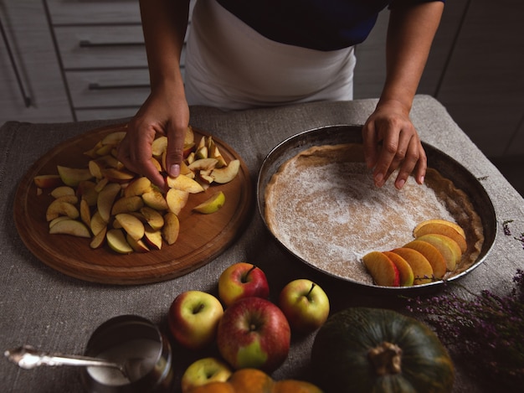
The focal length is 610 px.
Q1. Let me know the depth of the pie dough. Measure in meters. Answer in a sentence.
A1. That's 0.751 metres.

Q2. What's the grasp width for the whole red apple located at (254, 334) in meters? Tell me briefly.
A2. 0.072 metres, roughly.

Q3. Can you measure the whole red apple located at (254, 334) to the round metal baking pan located at (433, 162) in meters? Tell me briefly.
A3. Estimated: 0.369 metres.

Q4. Okay, and how long is the round metal baking pan in meters? Tell me briefly.
A4. Roughly 0.310 metres.

Q5. What is the maximum extent of the pie dough in meters? Tell me briefly.
A5. Probably 0.266 metres.

Q6. Checking: how far is the pile of apple slices located at (132, 195) from my camera right now in meters? Answer in a sentence.
A6. I'd estimate 0.720 metres.

